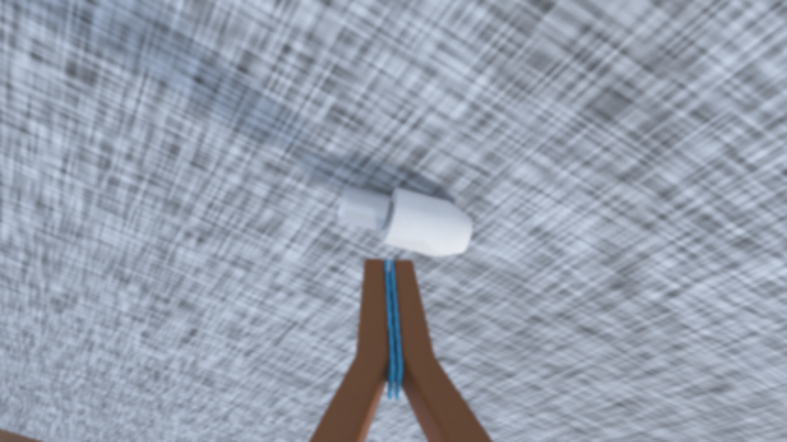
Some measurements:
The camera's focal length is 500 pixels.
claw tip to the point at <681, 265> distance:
9cm.
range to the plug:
13cm.
